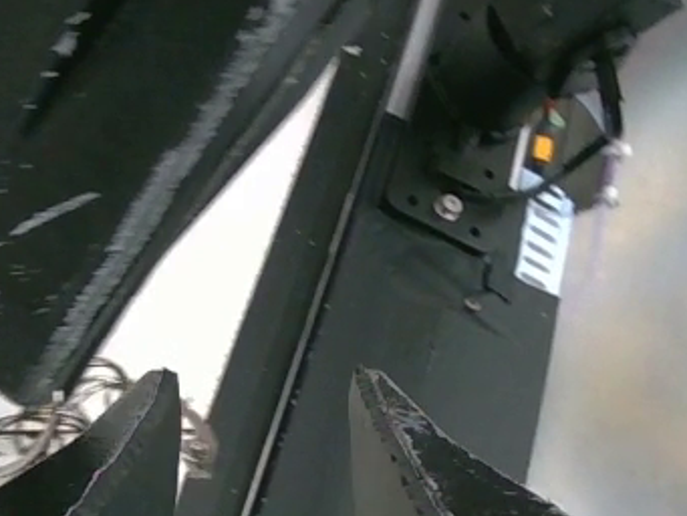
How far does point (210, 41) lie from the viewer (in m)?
0.111

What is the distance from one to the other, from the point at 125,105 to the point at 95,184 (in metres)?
0.011

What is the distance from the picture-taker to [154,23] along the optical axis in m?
0.113

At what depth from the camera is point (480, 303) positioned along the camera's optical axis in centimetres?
47.0

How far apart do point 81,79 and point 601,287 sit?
440 mm

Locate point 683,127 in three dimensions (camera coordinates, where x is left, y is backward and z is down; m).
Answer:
(-0.224, -0.595, -0.085)

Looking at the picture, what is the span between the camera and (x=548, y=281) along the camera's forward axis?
498 mm

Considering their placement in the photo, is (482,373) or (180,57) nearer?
(180,57)

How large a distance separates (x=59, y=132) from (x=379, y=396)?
0.191 ft

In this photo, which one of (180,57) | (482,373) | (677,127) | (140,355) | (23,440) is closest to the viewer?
(180,57)

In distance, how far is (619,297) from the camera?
51.6 cm

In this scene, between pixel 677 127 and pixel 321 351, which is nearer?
pixel 321 351

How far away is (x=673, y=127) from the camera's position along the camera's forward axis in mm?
592

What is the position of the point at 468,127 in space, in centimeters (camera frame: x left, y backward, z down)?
(-6.9, -49.7, -7.2)

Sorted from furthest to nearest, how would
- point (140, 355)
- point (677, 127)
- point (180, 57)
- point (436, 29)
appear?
1. point (677, 127)
2. point (436, 29)
3. point (140, 355)
4. point (180, 57)

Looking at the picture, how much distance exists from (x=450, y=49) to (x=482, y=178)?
2.89 inches

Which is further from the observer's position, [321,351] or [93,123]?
[321,351]

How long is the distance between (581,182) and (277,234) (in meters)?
0.203

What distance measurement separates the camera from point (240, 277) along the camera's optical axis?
1.375ft

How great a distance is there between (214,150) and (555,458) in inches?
14.96

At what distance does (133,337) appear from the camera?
15.15 inches

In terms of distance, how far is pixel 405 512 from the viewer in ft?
0.287

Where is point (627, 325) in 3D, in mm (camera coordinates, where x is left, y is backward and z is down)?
(-161, -511, 39)
